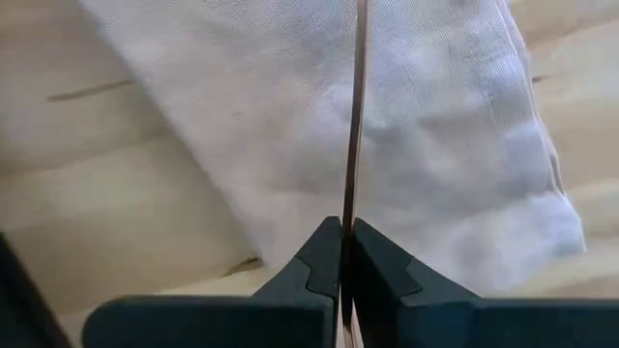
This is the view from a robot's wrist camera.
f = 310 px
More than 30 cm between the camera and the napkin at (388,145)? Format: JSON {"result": false}
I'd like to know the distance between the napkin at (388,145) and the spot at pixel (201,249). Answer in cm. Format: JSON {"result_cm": 9.3}
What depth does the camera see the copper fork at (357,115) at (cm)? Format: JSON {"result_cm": 12.2}
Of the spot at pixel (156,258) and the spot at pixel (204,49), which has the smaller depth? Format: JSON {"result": "spot at pixel (204,49)"}
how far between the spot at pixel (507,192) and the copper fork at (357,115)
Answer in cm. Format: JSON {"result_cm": 7.8}
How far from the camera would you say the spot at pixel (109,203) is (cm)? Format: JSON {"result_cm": 12.7}
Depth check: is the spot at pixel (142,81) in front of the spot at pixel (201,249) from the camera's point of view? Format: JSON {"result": true}
